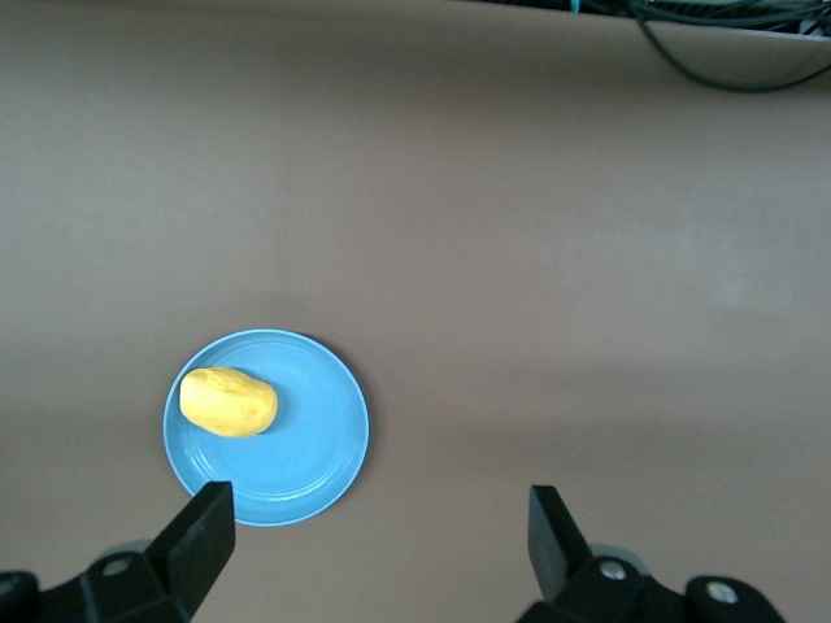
Question: In this image, is the lumpy yellow potato narrower than 0.031 m? (yes/no)
Answer: no

Question: Please tell me how long the lumpy yellow potato is. Report lengths in m. Roughly is fine. Leave out the unit.
Answer: 0.09

Question: What's the range from the camera to the lumpy yellow potato? Report lengths in m. Roughly is fine. Leave out the unit.
Answer: 0.46

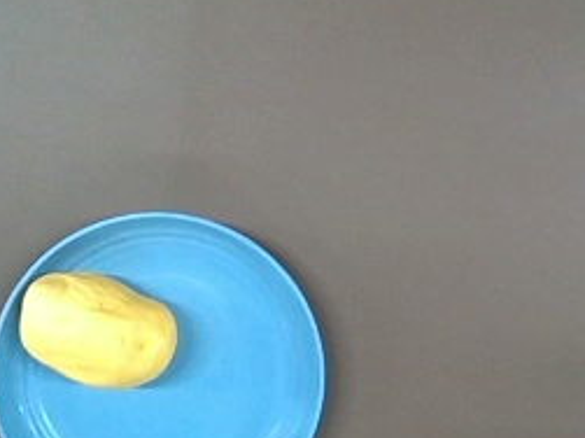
Question: What's the range from the camera to the lumpy yellow potato? Report lengths in m. Roughly is fine. Leave out the unit.
Answer: 0.50

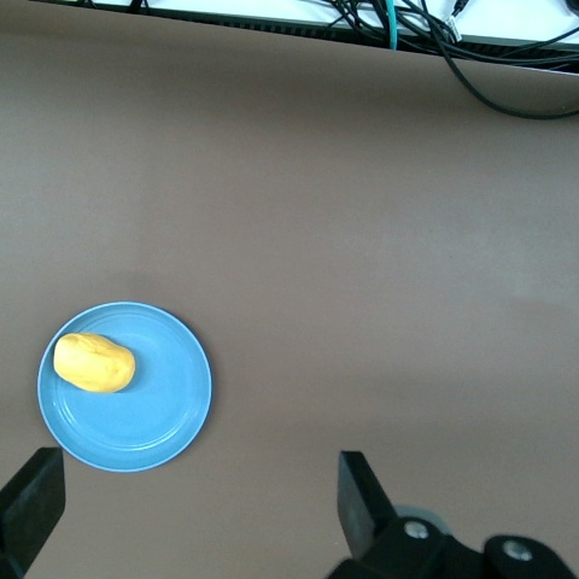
Question: What's the range from the camera to the light-blue plate? Report lengths in m. Roughly is fine. Leave out the unit.
Answer: 0.55

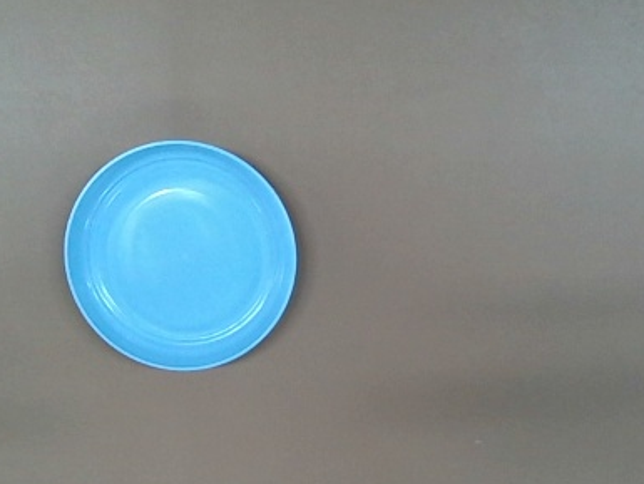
Question: What's the range from the camera to the light-blue plate? Report lengths in m. Roughly is fine. Leave out the unit.
Answer: 0.56

